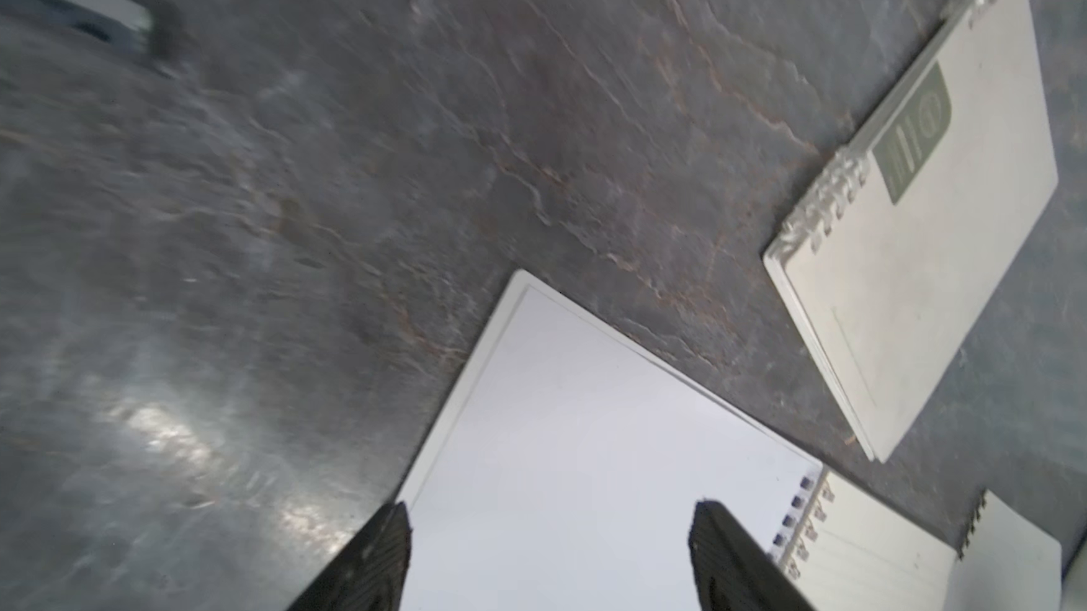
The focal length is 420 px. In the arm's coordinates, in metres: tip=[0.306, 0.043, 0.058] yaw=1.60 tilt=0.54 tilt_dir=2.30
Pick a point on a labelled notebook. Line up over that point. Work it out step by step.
Labelled notebook: pixel (891, 254)
Going straight down, the gripper lands at: (483, 439)
Gap right in the picture ≈ 0.205 m
Gap up in the picture ≈ 0.054 m
Picture right, in the arm's axes = (cos(yaw), sin(yaw)) = (cos(1.60), sin(1.60)) = (-0.029, 1.000)
Picture up, in the arm's axes = (-sin(yaw), cos(yaw)) = (-1.000, -0.029)
Move = gap right · picture right + gap up · picture up = 0.205 · (-0.029, 1.000) + 0.054 · (-1.000, -0.029) = (-0.060, 0.203) m
New position = tip + move = (0.306, 0.043) + (-0.060, 0.203) = (0.246, 0.246) m
Length of the move = √((-0.060)² + 0.203²) = 0.212 m
Lined up to begin with (within 0.02 m)? 0.212 ≥ 0.02, so no
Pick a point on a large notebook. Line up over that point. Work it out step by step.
Large notebook: pixel (576, 448)
Going straight down, the gripper lands at: (483, 439)
Gap right in the picture ≈ 0.035 m
Gap up in the picture ≈ -0.010 m
Picture right, in the arm's axes = (cos(yaw), sin(yaw)) = (cos(1.60), sin(1.60)) = (-0.029, 1.000)
Picture up, in the arm's axes = (-sin(yaw), cos(yaw)) = (-1.000, -0.029)
Move = gap right · picture right + gap up · picture up = 0.035 · (-0.029, 1.000) + (-0.010) · (-1.000, -0.029) = (0.009, 0.035) m
New position = tip + move = (0.306, 0.043) + (0.009, 0.035) = (0.315, 0.078) m
Length of the move = √(0.009² + 0.035²) = 0.036 m
Lined up to begin with (within 0.02 m)? 0.036 ≥ 0.02, so no
